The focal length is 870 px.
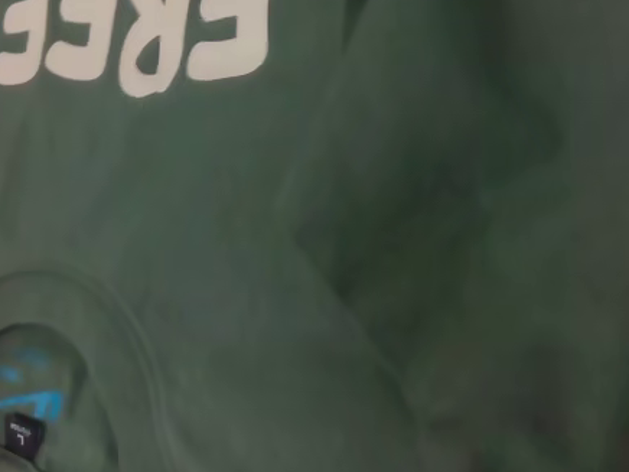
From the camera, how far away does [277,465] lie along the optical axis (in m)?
0.241

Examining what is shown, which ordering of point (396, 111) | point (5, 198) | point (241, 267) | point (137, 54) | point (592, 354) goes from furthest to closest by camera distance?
point (5, 198), point (137, 54), point (241, 267), point (396, 111), point (592, 354)

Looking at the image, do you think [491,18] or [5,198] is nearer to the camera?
[491,18]

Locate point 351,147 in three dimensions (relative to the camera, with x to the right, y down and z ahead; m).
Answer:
(0.009, -0.022, 0.221)

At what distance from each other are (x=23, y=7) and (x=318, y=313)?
197mm

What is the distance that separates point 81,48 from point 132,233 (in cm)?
7.9

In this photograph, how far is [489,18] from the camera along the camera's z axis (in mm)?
212

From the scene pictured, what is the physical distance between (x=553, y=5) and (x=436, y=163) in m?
0.045

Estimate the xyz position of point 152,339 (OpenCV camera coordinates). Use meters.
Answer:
(-0.052, 0.033, 0.280)

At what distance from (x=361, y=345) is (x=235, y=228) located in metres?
0.059

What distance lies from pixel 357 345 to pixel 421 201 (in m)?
0.042

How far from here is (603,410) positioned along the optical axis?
190 millimetres

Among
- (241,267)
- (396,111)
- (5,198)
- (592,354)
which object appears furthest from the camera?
(5,198)

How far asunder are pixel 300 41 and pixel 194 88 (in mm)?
45

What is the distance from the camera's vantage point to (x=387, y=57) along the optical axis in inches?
8.57

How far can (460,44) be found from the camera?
214mm

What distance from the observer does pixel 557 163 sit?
200mm

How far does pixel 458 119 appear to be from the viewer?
211 mm

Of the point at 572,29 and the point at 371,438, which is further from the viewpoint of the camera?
the point at 371,438

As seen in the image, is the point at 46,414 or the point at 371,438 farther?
the point at 46,414

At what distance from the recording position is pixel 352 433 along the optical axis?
8.94 inches

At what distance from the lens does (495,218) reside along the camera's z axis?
0.679ft

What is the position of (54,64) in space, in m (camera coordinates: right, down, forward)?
(-0.099, -0.065, 0.333)
